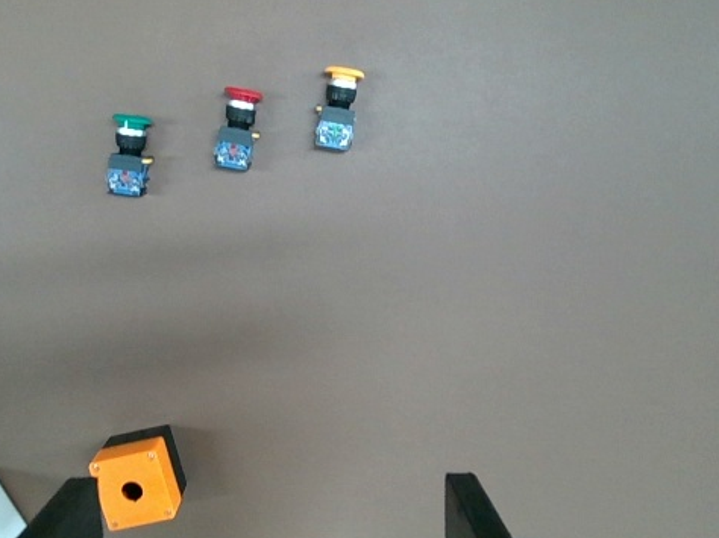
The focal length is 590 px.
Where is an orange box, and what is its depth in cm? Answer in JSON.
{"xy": [137, 467], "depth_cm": 59.6}
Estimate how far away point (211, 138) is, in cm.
59.6
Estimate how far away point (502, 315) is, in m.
0.632
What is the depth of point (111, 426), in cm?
65.3
